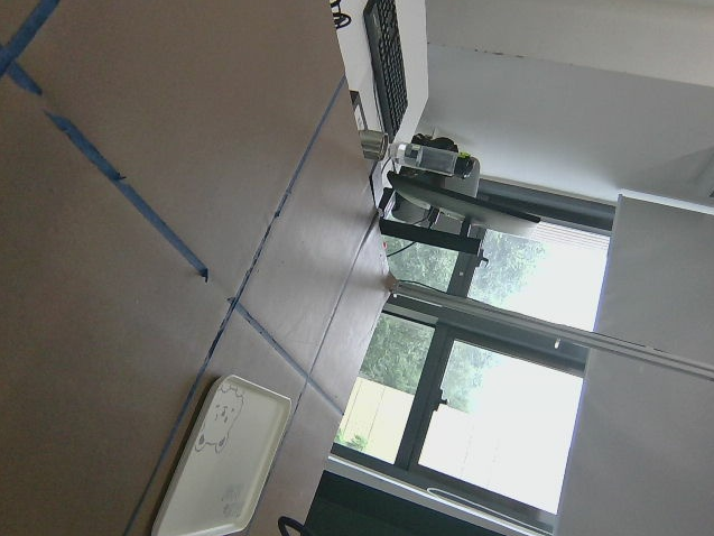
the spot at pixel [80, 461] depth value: 0.472 m
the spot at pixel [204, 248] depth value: 0.575 m
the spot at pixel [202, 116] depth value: 0.513 m
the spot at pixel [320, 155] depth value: 0.810 m
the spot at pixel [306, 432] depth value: 1.106 m
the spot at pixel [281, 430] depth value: 0.924 m
